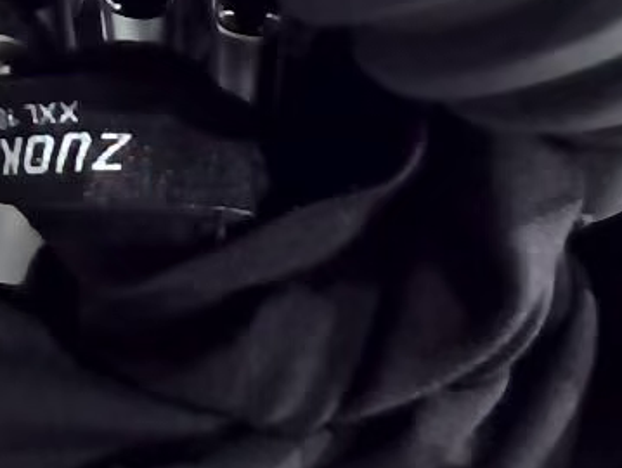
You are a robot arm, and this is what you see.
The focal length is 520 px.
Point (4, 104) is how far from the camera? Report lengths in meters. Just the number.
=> 0.065
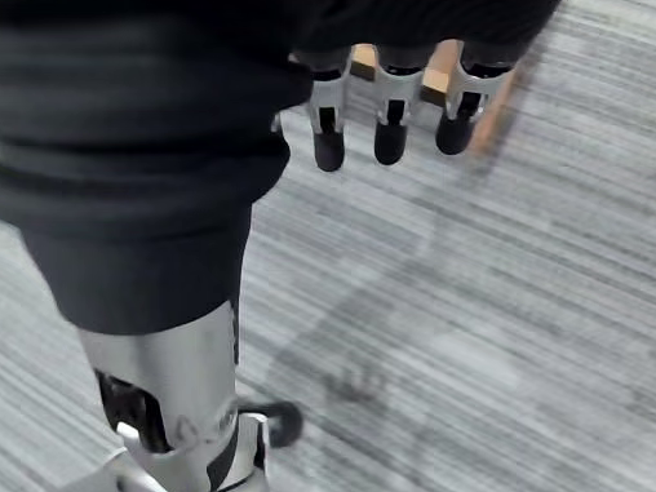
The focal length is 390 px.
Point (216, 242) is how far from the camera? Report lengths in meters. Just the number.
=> 0.095
